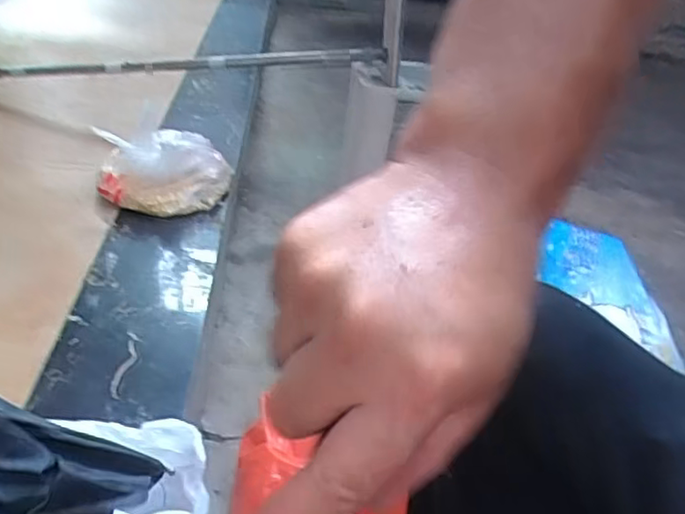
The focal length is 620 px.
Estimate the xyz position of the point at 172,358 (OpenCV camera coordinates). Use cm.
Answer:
(-25.2, 15.1, 92.3)

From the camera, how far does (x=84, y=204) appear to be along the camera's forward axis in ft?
4.358

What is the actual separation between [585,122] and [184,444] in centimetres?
55.8

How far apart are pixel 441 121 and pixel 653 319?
1009 millimetres

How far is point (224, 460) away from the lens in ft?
3.172

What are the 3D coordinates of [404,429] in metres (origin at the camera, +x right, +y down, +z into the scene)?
(0.018, 0.051, 0.185)

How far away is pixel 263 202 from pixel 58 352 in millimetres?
862

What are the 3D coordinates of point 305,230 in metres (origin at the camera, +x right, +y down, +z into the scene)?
(-0.012, -0.009, 0.211)

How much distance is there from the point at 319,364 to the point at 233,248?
52.63 inches

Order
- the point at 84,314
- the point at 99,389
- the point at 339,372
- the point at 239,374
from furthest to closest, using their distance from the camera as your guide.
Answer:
the point at 239,374 > the point at 84,314 > the point at 99,389 > the point at 339,372

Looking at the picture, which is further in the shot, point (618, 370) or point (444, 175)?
point (618, 370)

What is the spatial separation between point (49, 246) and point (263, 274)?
17.30 inches

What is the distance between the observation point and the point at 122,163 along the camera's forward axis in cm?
131.4

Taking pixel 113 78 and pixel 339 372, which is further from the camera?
pixel 113 78

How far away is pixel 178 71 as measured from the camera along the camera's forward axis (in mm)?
1800

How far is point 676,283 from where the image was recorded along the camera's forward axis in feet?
5.183

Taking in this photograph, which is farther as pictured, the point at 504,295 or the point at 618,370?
the point at 618,370

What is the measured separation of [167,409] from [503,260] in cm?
73.3

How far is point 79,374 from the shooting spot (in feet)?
2.912

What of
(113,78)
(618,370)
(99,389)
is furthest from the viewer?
(113,78)

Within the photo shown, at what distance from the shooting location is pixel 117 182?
1.305 meters

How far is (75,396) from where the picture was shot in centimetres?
85.2

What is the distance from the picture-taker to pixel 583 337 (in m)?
0.485
